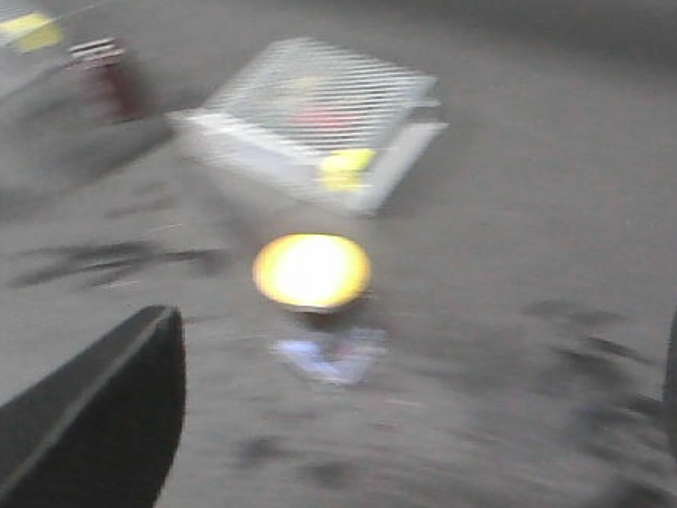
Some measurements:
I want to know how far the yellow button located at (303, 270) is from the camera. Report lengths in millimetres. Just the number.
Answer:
343
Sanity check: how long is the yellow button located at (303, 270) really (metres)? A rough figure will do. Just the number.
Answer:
0.07
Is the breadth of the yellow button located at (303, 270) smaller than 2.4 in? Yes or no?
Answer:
Yes
